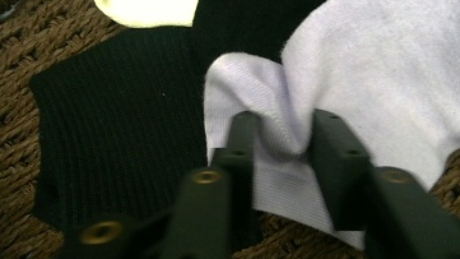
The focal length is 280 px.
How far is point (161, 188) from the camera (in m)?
0.105
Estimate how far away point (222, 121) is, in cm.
9.7
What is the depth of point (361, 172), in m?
0.071
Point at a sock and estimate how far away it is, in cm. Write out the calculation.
Pixel: (404, 56)
Opposite edges: (330, 1), (434, 182)
Size in pixels = √((434 - 330)² + (182 - 1)²) = 209 px
Physical size ≈ 6.8 cm
Depth = focal length × physical size / size in pixels = 280 × 6.8 / 209 = 9.1 cm
